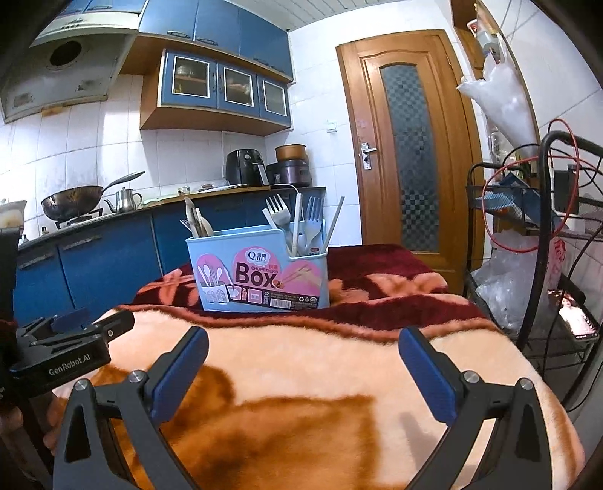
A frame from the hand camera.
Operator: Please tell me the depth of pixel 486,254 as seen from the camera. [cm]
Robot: 111.2cm or so.
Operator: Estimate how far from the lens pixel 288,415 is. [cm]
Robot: 13.4cm from the camera.
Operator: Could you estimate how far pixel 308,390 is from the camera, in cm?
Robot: Depth: 15.7cm.
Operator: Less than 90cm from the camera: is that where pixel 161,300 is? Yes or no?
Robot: Yes.
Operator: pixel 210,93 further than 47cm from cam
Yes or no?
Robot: Yes.
